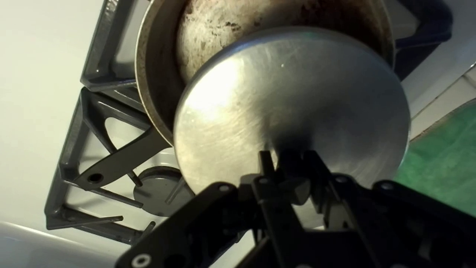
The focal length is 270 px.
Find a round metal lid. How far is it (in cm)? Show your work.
Pixel: (296, 89)
Endpoints: (176, 112), (407, 104)
Apparent size = √((407 − 176)² + (112 − 104)²) = 231 px
Physical size ≈ 13.1 cm
Distance = focal length × physical size / apparent size = 270 × 13.1 / 231 = 15.3 cm
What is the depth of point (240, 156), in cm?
17.4
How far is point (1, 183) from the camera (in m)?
0.350
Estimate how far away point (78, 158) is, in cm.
33.1
